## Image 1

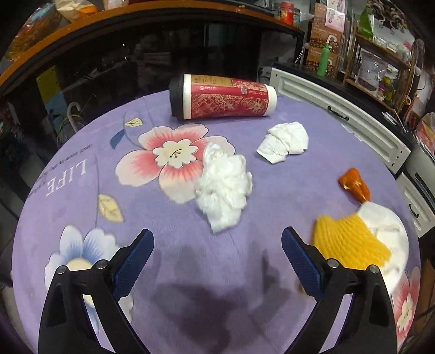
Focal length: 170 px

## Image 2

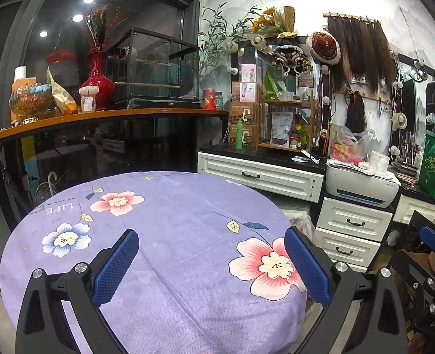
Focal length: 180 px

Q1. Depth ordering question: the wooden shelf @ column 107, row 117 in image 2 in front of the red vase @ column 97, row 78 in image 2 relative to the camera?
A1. Yep

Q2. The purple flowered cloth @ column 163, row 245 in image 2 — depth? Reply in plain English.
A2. Roughly 324 millimeters from the viewpoint.

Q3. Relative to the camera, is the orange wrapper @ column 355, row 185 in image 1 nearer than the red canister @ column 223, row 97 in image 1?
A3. Yep

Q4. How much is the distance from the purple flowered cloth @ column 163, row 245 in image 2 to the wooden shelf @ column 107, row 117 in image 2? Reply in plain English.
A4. Approximately 642 millimeters.

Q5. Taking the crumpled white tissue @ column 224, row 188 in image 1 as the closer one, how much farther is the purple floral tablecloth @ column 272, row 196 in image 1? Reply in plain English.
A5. The purple floral tablecloth @ column 272, row 196 in image 1 is farther by 25 millimeters.

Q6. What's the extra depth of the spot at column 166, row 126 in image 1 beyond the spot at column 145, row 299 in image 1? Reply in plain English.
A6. My estimate is 159 millimeters.

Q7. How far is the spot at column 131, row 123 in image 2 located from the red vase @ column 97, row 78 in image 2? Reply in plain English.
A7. They're about 1317 millimeters apart.

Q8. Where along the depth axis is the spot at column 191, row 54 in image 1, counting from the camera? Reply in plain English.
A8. 1106 millimeters from the camera.

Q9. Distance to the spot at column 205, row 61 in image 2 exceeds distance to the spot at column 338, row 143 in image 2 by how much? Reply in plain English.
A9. My estimate is 590 millimeters.

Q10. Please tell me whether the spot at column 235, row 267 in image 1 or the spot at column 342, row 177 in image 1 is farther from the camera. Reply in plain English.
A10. The spot at column 342, row 177 in image 1, I'd say.

